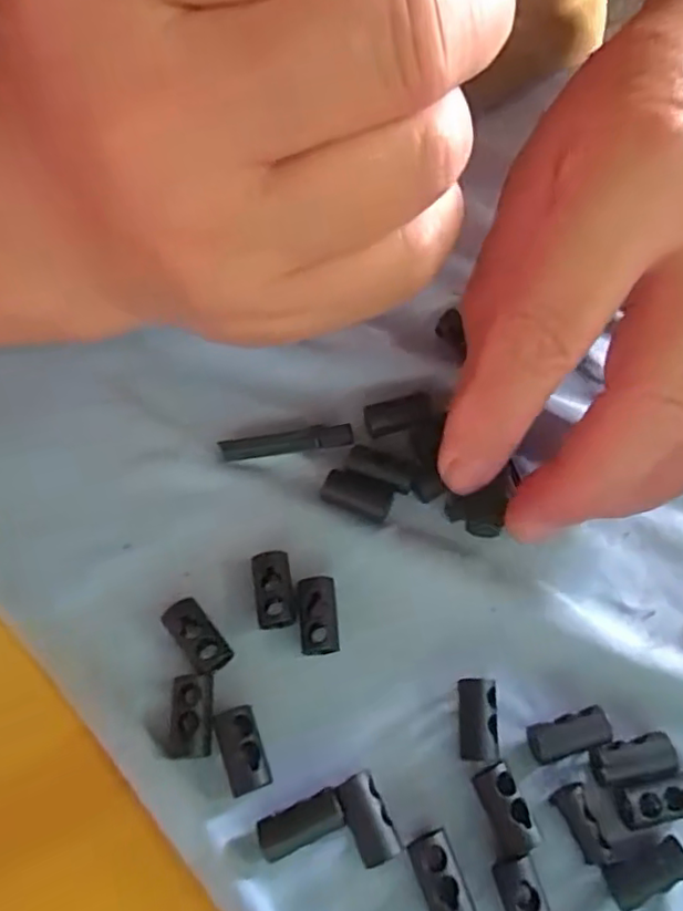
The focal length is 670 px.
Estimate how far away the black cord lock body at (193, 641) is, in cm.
16.0
